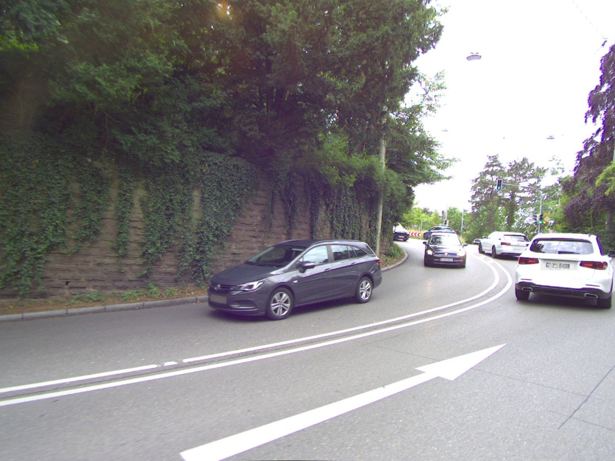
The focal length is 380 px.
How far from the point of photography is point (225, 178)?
1055 cm

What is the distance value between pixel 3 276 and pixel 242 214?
572 centimetres

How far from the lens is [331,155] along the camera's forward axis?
13380 mm

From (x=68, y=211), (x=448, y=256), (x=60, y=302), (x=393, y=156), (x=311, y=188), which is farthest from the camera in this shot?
(x=393, y=156)

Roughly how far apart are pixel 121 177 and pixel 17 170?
6.61ft

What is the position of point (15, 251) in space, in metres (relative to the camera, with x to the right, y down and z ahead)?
(-6.09, 0.42, 7.65)

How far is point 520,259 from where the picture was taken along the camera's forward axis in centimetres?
871

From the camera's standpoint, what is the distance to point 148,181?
364 inches

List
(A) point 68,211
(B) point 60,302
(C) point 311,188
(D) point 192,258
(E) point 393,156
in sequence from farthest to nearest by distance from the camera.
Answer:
(E) point 393,156 → (C) point 311,188 → (D) point 192,258 → (A) point 68,211 → (B) point 60,302

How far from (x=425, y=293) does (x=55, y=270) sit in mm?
8790

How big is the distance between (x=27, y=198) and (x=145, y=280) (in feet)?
9.81

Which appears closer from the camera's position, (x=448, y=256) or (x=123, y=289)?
(x=123, y=289)

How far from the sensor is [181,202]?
31.8 ft

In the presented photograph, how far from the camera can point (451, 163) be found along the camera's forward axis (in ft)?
73.3

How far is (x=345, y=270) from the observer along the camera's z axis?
28.5ft

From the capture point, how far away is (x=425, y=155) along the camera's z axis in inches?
893

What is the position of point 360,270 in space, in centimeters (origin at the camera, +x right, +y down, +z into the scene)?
(125, 90, 897)

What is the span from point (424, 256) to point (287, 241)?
8.30 metres

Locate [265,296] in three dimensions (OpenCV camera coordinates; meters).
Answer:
(-0.81, 1.21, 7.24)

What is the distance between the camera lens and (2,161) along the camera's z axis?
7701 mm

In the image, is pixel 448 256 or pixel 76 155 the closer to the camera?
pixel 76 155

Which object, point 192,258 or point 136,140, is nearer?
point 136,140

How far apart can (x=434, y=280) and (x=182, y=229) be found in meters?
7.92
